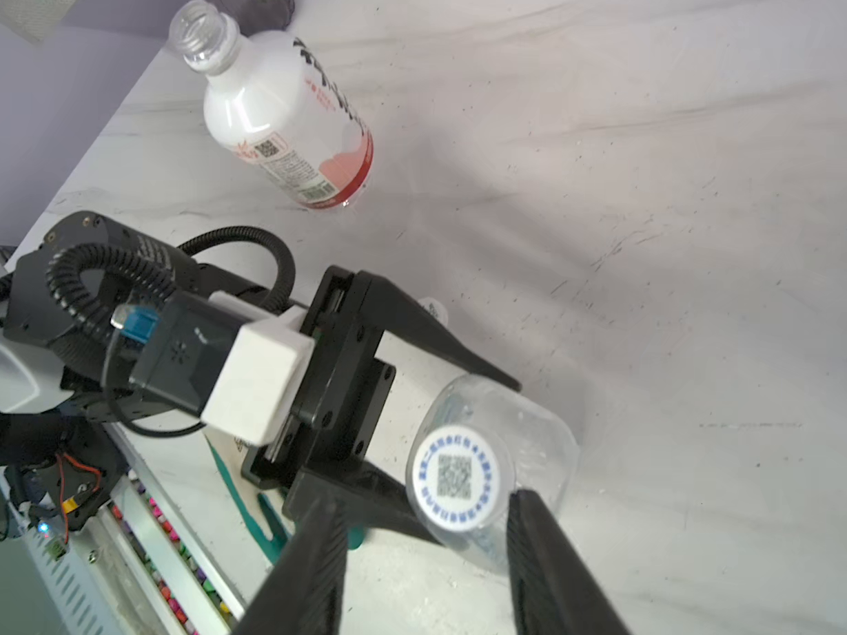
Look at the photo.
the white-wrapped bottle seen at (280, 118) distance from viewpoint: 25 centimetres
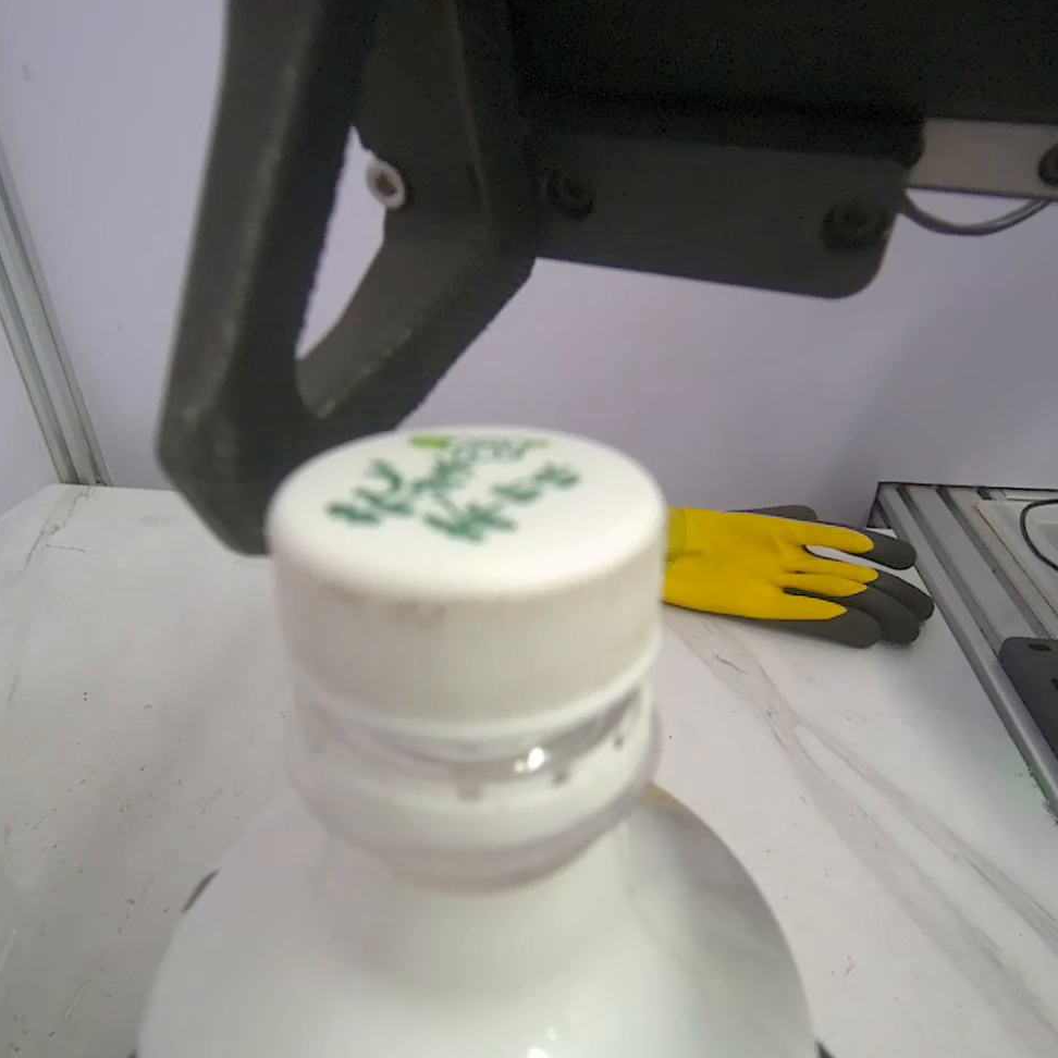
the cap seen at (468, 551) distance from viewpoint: 5 centimetres
